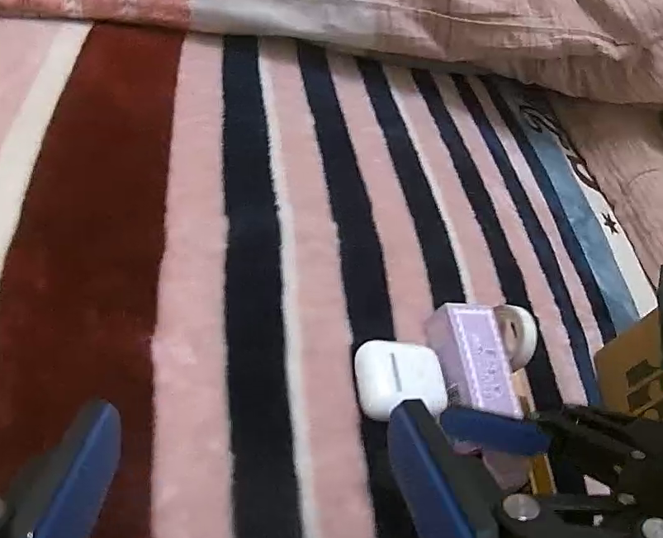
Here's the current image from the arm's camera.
Input: Which is nearer to us in this shot, pixel [660, 476] or pixel [654, 200]?
Output: Pixel [660, 476]
Input: Checking: how far is pixel [133, 200] from pixel [438, 49]? Roughly is fine. Say it as you would aloud.
Output: Thirty-five centimetres
Input: What's the depth to pixel [449, 490]? Roughly is fine. Say it as you would aloud.
Output: Nine centimetres
Input: Depth order question: does pixel [438, 49] come after pixel [491, 415] going away from the camera?
Output: Yes
